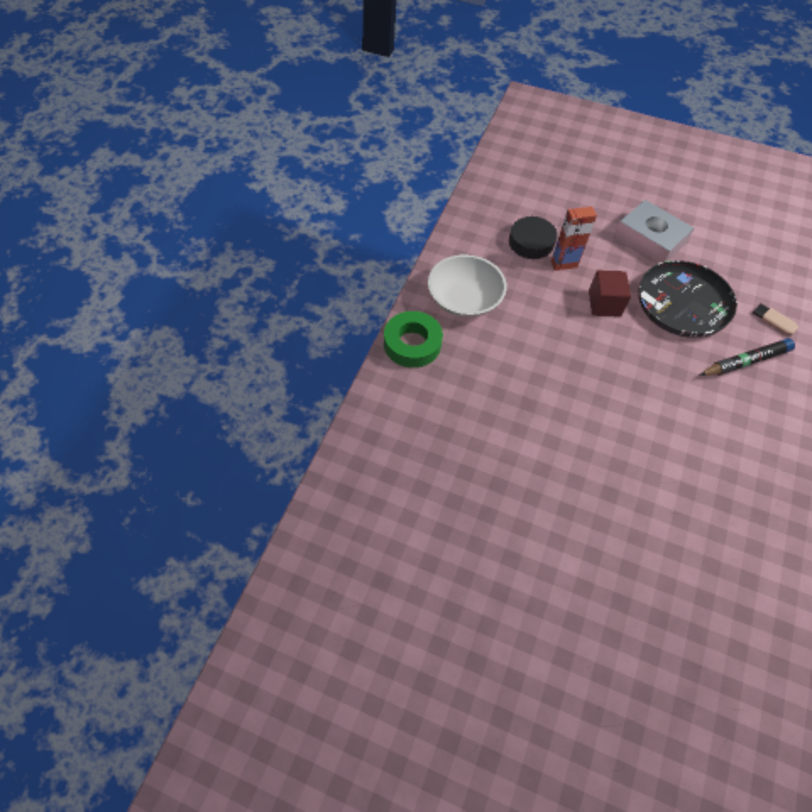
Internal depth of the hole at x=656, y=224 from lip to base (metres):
0.017
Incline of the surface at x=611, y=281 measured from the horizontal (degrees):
0
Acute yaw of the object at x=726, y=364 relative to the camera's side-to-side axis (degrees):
23
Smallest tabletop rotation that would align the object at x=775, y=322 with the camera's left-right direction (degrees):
43
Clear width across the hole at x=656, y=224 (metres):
0.026
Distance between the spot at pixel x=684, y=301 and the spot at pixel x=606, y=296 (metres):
0.107
